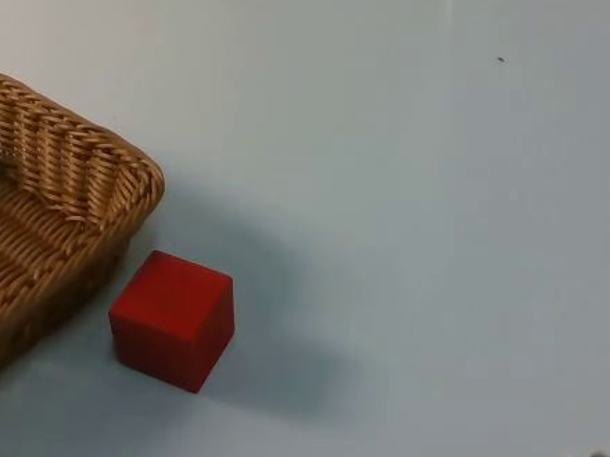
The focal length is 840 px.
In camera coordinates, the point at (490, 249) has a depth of 0.534 metres.
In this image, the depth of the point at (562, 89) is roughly 0.656 metres.
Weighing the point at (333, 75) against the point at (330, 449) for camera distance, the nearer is the point at (330, 449).
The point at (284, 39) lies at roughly 0.698 metres from the camera.
